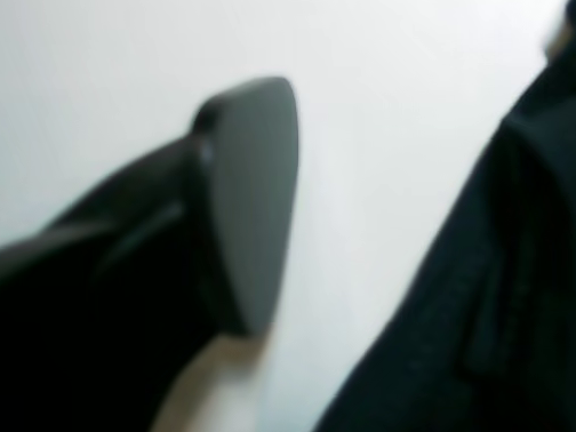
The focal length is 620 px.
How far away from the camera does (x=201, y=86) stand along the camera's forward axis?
14.9 cm

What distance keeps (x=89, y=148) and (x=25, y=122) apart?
0.017 metres

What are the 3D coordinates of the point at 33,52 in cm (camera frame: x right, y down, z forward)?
(-5.7, -3.9, 16.0)

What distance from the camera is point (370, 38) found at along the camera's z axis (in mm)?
138

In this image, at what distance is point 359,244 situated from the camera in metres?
0.140

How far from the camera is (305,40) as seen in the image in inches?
5.59

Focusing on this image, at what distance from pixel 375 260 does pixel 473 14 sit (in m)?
0.059

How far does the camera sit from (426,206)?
0.446ft

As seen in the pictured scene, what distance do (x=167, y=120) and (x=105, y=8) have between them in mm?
30

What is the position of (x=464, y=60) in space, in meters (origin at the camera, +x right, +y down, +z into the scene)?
(0.039, -0.035, 0.132)

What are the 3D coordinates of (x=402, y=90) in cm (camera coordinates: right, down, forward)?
(2.5, -2.8, 13.6)

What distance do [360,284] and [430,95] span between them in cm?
4.5

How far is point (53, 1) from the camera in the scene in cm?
15.9

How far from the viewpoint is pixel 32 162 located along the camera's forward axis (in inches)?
6.33

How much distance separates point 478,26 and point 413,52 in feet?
0.052

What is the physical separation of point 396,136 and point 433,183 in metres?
0.014

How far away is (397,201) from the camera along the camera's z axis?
0.138 m

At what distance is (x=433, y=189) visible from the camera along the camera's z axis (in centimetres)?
13.5
